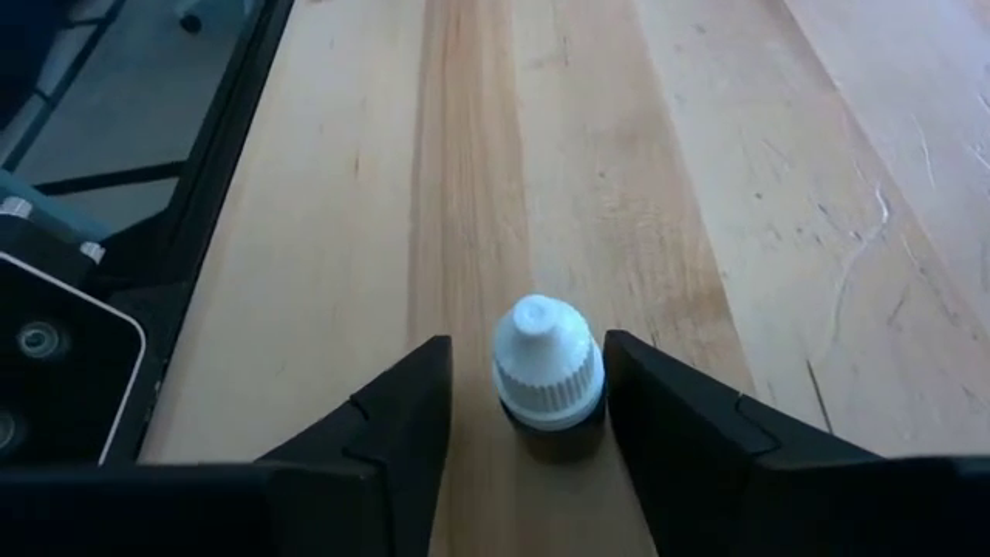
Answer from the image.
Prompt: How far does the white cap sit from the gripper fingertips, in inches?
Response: 1.5 in

